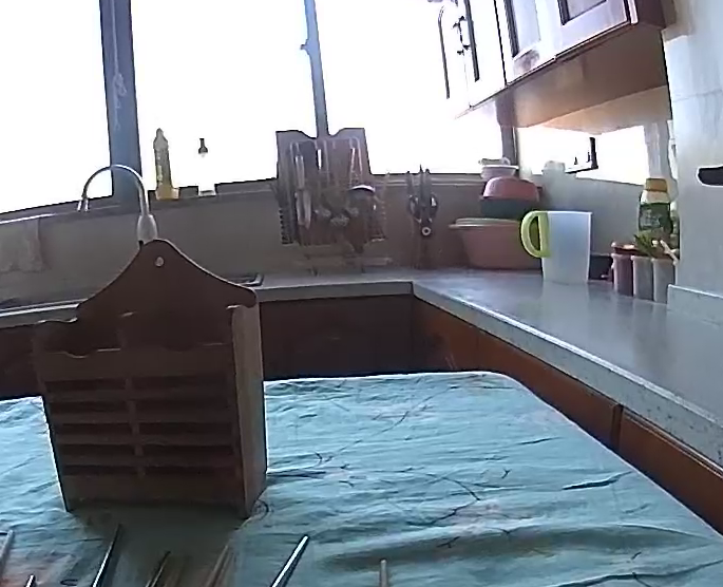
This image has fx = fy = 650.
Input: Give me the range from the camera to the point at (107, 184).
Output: It's about 2.085 m away.
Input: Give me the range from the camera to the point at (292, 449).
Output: It's about 0.535 m away.
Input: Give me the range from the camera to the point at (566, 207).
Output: It's about 1.881 m away.
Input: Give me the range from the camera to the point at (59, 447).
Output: It's about 0.414 m away.
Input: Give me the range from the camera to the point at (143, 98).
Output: It's about 2.093 m away.
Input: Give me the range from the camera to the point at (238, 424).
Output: It's about 0.402 m away.
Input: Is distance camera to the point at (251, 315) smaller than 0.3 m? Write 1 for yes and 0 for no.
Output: 0
